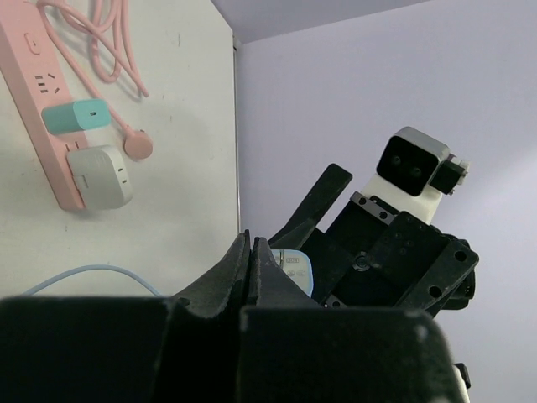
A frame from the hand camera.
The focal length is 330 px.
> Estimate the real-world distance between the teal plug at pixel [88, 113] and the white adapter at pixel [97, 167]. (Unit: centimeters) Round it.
5 cm
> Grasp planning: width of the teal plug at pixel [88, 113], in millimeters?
25 mm
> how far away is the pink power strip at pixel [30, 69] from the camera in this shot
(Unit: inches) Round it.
12 in
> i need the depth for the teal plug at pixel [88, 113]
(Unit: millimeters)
314 mm
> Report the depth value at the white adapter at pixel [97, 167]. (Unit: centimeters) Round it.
33 cm
